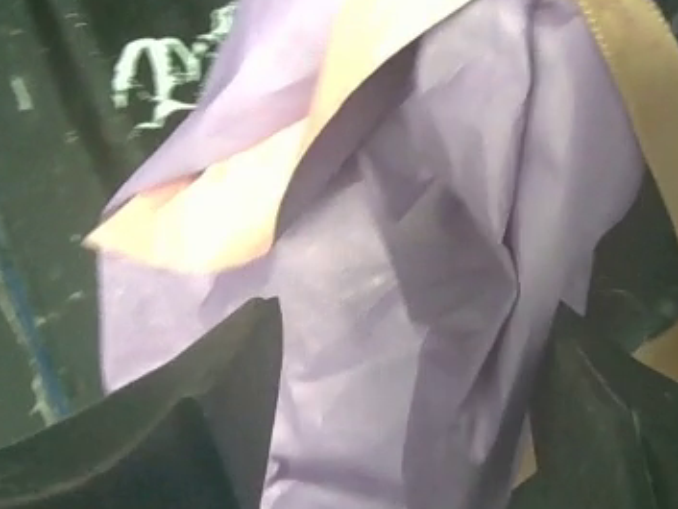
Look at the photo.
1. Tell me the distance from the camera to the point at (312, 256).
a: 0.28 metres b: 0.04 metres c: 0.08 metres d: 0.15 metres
d
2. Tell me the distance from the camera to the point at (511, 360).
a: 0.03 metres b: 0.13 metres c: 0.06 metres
b
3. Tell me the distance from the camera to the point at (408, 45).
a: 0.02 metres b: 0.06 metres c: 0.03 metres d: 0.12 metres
d
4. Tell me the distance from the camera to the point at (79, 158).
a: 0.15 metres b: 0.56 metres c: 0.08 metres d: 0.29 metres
d
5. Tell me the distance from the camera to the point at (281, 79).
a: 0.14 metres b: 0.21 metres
a
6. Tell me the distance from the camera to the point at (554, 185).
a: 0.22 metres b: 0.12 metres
b
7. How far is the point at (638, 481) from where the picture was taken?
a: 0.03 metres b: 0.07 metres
b
